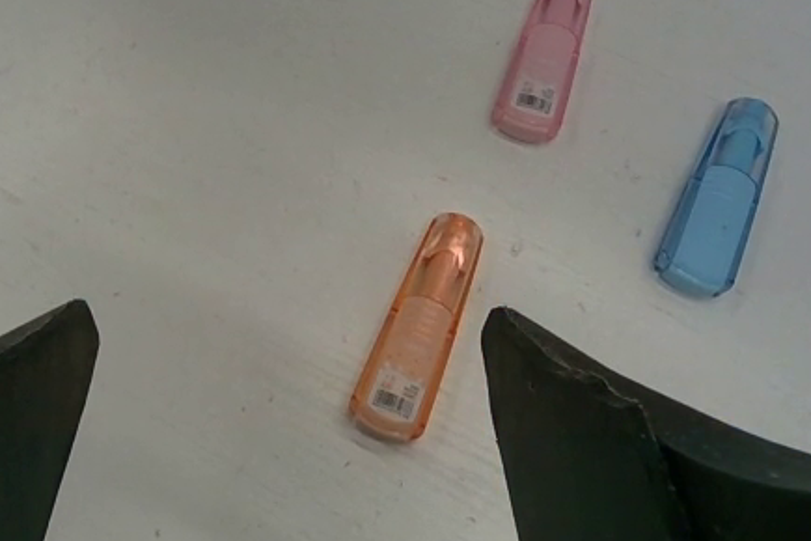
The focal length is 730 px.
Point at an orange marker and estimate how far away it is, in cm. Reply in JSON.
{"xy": [398, 387], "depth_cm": 24.6}
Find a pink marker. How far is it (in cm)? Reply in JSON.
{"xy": [534, 94], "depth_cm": 28.4}
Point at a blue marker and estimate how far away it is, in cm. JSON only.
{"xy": [700, 252], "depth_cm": 26.0}
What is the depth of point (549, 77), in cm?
28.6
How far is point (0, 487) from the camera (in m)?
0.11
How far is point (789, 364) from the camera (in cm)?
25.7
